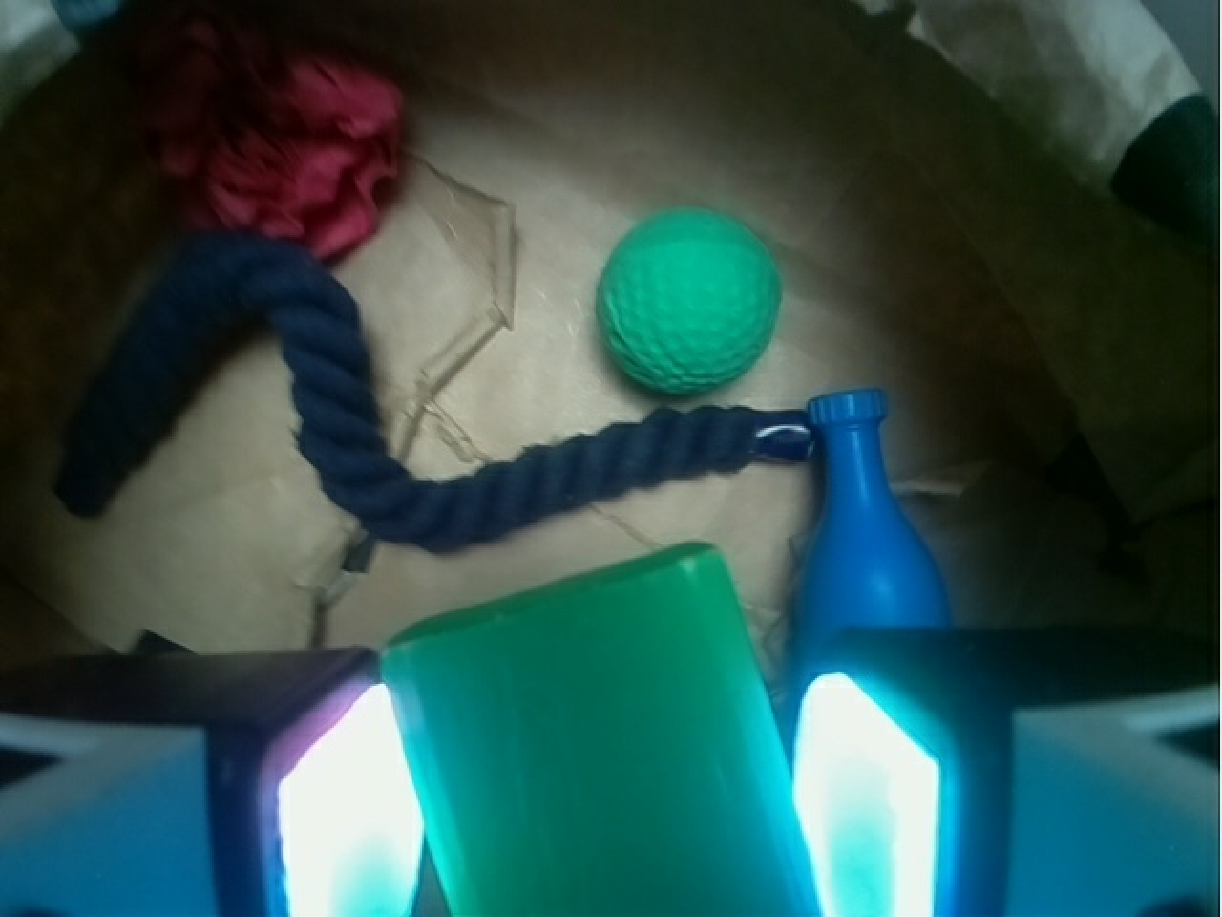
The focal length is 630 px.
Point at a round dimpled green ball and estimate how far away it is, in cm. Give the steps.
Pixel: (686, 298)
Edge pixels: (688, 209), (688, 394)
Apparent size = 394 - 209 = 185 px
Actual size: about 4.0 cm
Distance from the camera = focal length * actual size / apparent size = 630 * 4.0 / 185 = 13.6 cm
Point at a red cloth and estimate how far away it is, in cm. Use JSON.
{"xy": [275, 132], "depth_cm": 12.9}
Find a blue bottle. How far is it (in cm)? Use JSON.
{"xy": [860, 543], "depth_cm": 13.7}
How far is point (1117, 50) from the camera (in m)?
0.07
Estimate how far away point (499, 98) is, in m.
0.15
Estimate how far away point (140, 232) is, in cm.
15.8
